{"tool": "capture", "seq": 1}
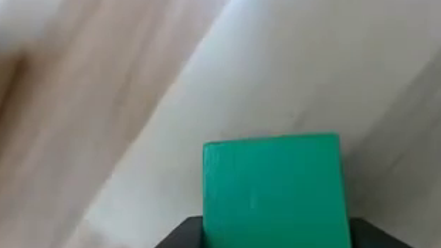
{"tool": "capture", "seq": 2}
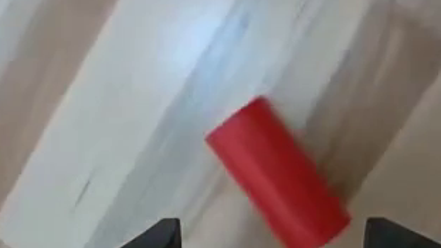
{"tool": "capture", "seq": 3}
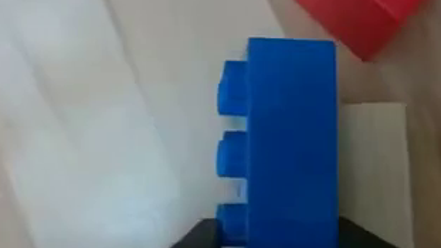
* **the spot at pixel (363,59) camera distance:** 13.2 cm.
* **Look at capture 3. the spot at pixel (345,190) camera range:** 10.4 cm.
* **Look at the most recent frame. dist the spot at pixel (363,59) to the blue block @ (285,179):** 5.8 cm.
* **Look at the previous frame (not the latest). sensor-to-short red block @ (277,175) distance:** 17.0 cm.
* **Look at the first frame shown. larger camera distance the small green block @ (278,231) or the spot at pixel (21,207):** The spot at pixel (21,207).
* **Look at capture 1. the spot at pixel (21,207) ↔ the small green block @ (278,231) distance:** 7.7 cm.
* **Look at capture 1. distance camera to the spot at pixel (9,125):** 12.2 cm.
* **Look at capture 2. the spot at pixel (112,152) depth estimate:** 20.4 cm.
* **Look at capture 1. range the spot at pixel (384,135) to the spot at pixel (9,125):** 9.6 cm.
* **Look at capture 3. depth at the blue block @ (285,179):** 8.9 cm.
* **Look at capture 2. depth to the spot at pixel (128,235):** 20.6 cm.
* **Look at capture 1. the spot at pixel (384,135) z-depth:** 11.0 cm.
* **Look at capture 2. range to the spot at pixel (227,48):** 19.6 cm.
